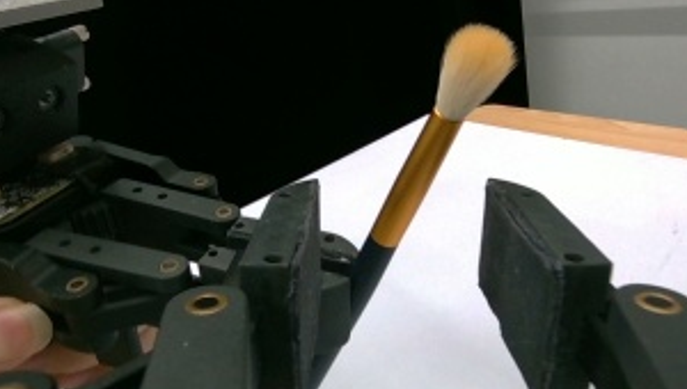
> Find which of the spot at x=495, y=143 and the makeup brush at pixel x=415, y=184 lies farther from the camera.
the spot at x=495, y=143
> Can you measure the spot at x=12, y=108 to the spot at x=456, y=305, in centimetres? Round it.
25 centimetres
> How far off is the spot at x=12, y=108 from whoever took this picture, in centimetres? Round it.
15 centimetres
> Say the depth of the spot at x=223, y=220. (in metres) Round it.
0.16 metres
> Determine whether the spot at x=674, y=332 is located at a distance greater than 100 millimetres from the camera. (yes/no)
no
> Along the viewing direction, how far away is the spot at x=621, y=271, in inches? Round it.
12 inches
